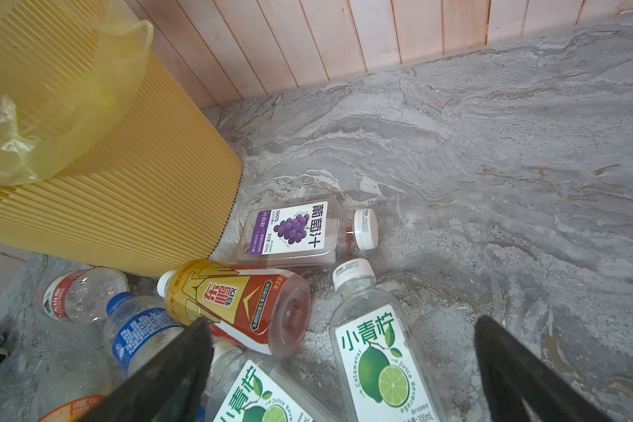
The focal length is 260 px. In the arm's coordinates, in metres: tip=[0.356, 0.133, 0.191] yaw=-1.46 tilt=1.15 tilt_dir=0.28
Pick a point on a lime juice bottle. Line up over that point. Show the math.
Lime juice bottle: at (388, 386)
Where the gripper would land: (402, 364)
Offset right in the picture ≈ -0.012 m
Offset up in the picture ≈ -0.013 m
Picture right, in the arm's axes = (cos(yaw), sin(yaw)) = (cos(-1.46), sin(-1.46)) = (0.111, -0.994)
Picture up, in the arm's axes = (-sin(yaw), cos(yaw)) = (0.994, 0.111)
Move = offset right * picture right + offset up * picture up = -0.012 * (0.111, -0.994) + (-0.013) * (0.994, 0.111) = (-0.014, 0.010) m
Target = tip + move = (0.356, 0.133) + (-0.014, 0.010) = (0.342, 0.143) m
Length of the move = sqrt((-0.014)^2 + 0.010^2) = 0.017 m
Already lined up (within 0.02 m)? 0.017 < 0.02, so yes
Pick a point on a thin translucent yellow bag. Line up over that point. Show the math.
Thin translucent yellow bag: at (66, 42)
Where the gripper would land: (402, 364)
Offset right in the picture ≈ -0.200 m
Offset up in the picture ≈ 0.192 m
Picture right, in the arm's axes = (cos(yaw), sin(yaw)) = (cos(-1.46), sin(-1.46)) = (0.111, -0.994)
Picture up, in the arm's axes = (-sin(yaw), cos(yaw)) = (0.994, 0.111)
Move = offset right * picture right + offset up * picture up = -0.200 * (0.111, -0.994) + 0.192 * (0.994, 0.111) = (0.169, 0.220) m
Target = tip + move = (0.356, 0.133) + (0.169, 0.220) = (0.525, 0.353) m
Length of the move = sqrt(0.169^2 + 0.220^2) = 0.277 m
Already lined up (within 0.02 m)? 0.277 >= 0.02, so no
